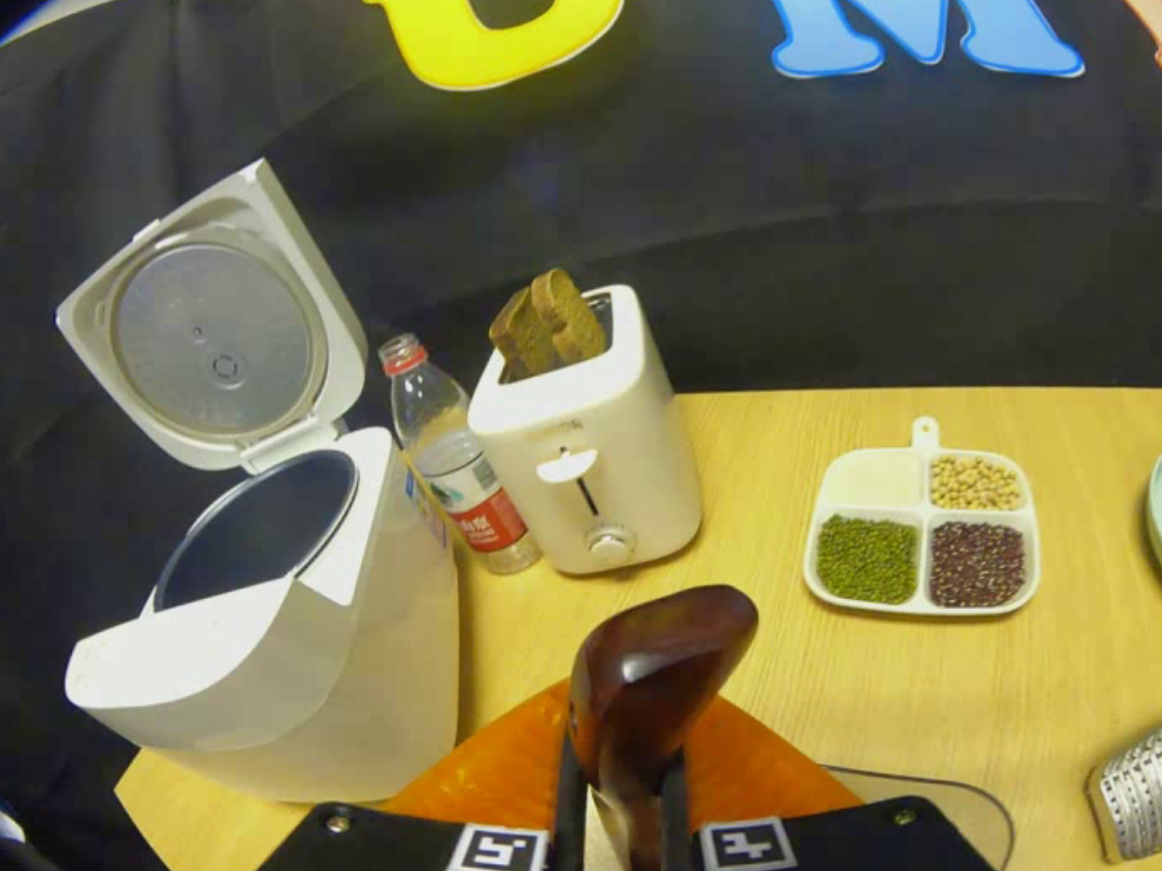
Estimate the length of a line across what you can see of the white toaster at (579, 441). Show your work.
Physical size: about 12.3 cm
Opposite edges: (497, 475), (672, 405)
Size in pixels = sqrt((672 - 497)^2 + (475 - 405)^2) = 188 px
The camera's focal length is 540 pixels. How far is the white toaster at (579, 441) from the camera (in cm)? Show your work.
Depth = focal length * physical size / size in pixels = 540 * 12.3 / 188 = 35.3 cm
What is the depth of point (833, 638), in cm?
29.4
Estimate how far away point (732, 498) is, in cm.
42.9
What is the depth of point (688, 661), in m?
0.080
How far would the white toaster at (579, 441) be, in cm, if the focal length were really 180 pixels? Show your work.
Depth = focal length * physical size / size in pixels = 180 * 12.3 / 188 = 11.8 cm
